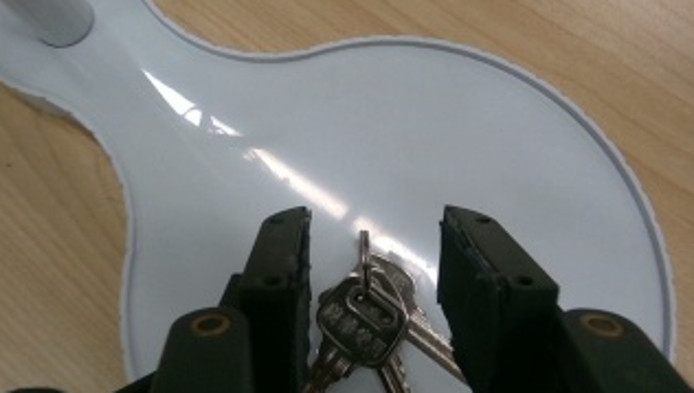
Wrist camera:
- In this picture, how far from the camera is point (655, 132)? Use cm.
- 17.2 centimetres
- Roughly how much farther back than point (616, 279) is point (622, 66)? Use cm.
- 2.8 centimetres
- i need the depth for point (572, 203)
Use cm.
- 15.5 centimetres
- How far does point (181, 341) lie from the point of view of this shot? Use cm.
- 6.5 centimetres
- what is distance of point (29, 27) to the camera
Use cm.
- 15.4 centimetres
